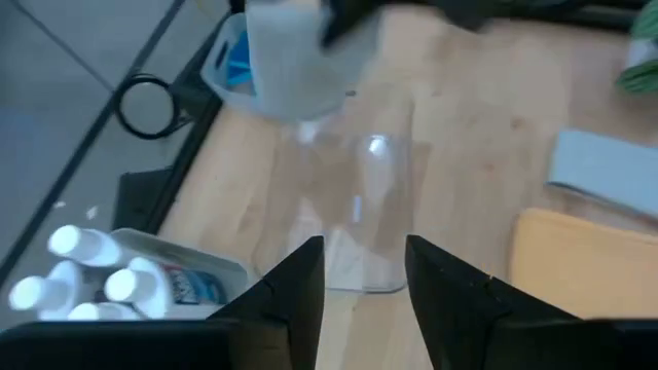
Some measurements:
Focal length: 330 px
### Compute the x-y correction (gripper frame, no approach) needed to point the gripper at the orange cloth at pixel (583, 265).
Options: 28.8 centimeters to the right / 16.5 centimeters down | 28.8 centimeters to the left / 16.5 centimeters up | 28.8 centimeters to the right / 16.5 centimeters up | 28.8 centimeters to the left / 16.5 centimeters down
28.8 centimeters to the right / 16.5 centimeters down

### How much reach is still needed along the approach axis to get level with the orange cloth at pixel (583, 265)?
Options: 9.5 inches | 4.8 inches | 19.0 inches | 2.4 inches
9.5 inches

